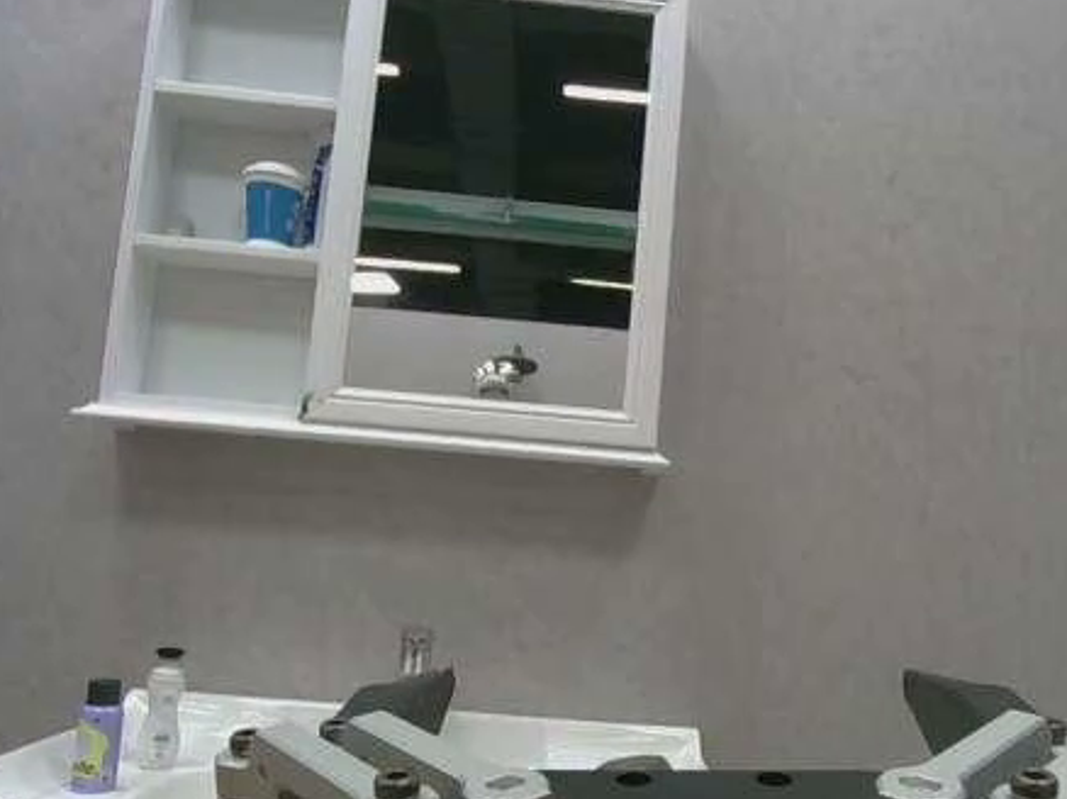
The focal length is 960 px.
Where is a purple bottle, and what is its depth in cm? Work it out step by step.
Position in the image: (96, 753)
Opposite edges: (91, 791), (106, 678)
Size in pixels = sqrt((106 - 91)**2 + (791 - 678)**2) = 114 px
True size ~ 12.3 cm
Distance from the camera = focal length * true size / size in pixels = 960 * 12.3 / 114 = 103.6 cm
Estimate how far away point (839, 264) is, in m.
1.431
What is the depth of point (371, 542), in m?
1.361
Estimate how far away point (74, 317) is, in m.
1.358
